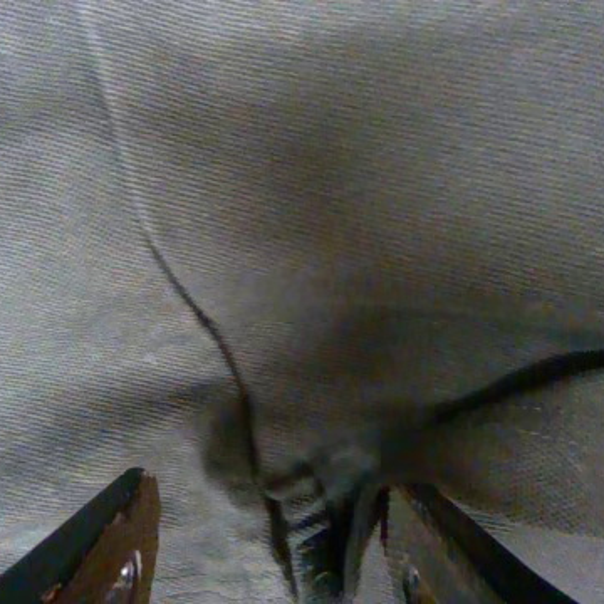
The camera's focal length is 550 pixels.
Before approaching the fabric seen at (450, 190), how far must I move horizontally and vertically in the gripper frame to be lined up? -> 3.3 centimetres to the right, 4.8 centimetres up
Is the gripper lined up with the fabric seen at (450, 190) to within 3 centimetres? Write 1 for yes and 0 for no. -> 0
